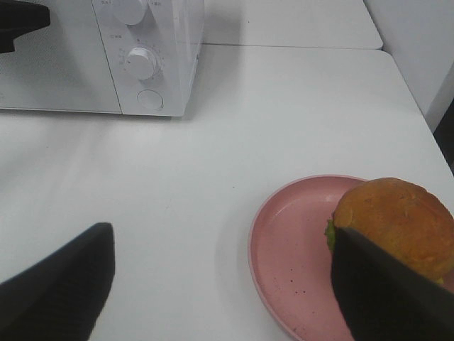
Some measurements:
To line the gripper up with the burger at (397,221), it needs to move 0.14 m to the right.
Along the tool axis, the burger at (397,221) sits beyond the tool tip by 0.15 m.
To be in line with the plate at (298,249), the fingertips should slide 0.08 m to the right.
